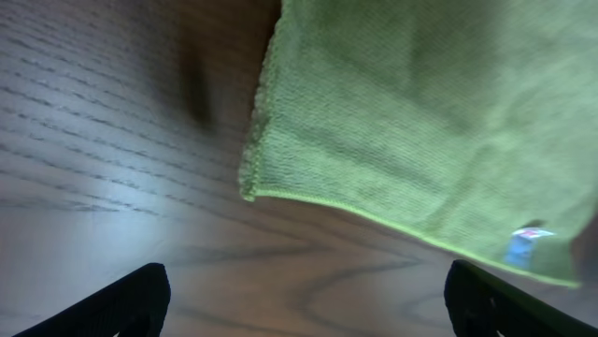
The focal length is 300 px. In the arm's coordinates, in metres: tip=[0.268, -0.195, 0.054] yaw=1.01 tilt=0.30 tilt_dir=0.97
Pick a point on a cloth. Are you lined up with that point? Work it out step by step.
Cloth: at (424, 129)
Where the gripper would land: (262, 183)
Gap right in the picture ≈ 0.093 m
Gap up in the picture ≈ 0.018 m
Picture right, in the arm's axes = (cos(yaw), sin(yaw)) = (cos(1.01), sin(1.01)) = (0.532, 0.847)
Picture up, in the arm's axes = (-sin(yaw), cos(yaw)) = (-0.847, 0.532)
Move = gap right × picture right + gap up × picture up = 0.093 × (0.532, 0.847) + 0.018 × (-0.847, 0.532) = (0.034, 0.088) m
Target = tip + move = (0.268, -0.195) + (0.034, 0.088) = (0.302, -0.107) m
Distance to move = √(0.034² + 0.088²) = 0.094 m
Lined up (within 0.02 m)? 0.094 ≥ 0.02, so no
